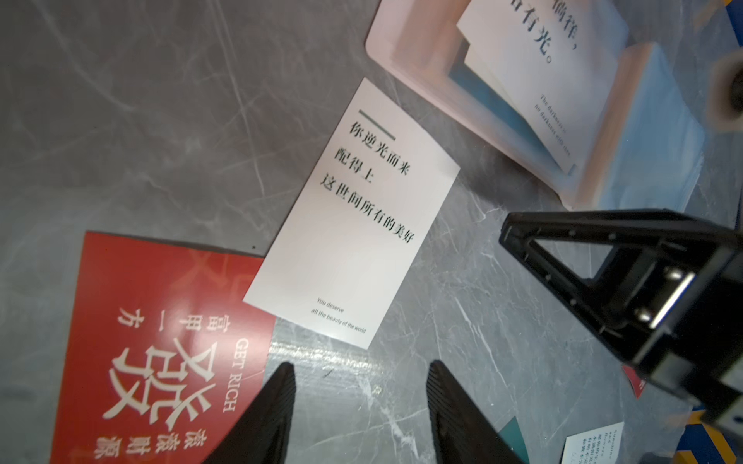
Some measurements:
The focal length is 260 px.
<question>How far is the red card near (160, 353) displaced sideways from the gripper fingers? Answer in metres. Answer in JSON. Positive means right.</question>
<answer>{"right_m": -0.107}</answer>
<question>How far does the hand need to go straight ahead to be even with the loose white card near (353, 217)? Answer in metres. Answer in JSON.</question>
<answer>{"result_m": 0.088}</answer>
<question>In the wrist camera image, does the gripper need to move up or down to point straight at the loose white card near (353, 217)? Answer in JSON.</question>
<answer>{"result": "up"}</answer>
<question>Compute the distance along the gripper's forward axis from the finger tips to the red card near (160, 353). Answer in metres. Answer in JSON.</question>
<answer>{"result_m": 0.032}</answer>
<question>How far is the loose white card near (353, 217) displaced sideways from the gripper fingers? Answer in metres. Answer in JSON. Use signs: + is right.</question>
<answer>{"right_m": -0.007}</answer>
